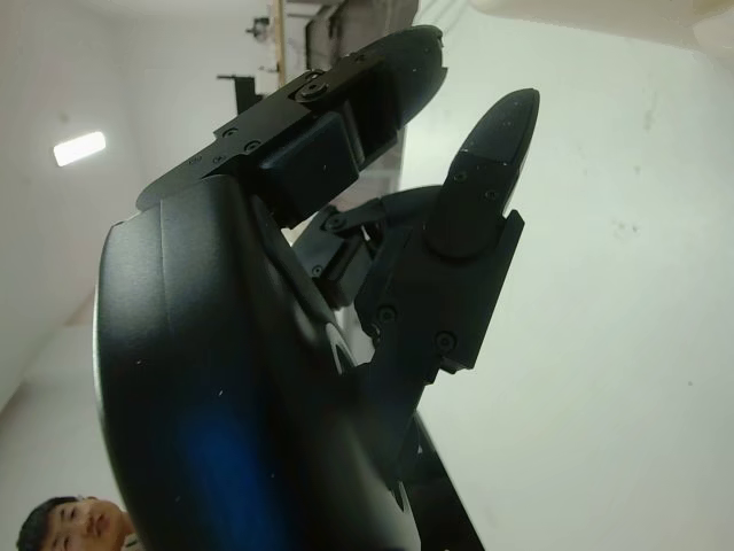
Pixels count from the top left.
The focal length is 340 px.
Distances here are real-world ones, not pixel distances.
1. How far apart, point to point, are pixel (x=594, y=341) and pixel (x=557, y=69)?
0.243 meters.
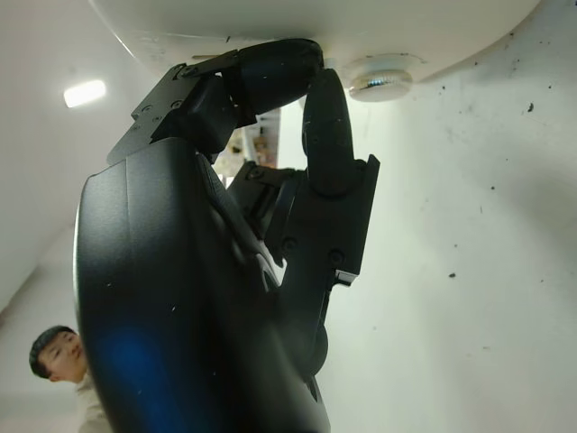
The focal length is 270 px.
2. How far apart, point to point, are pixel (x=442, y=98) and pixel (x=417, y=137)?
0.025 meters.
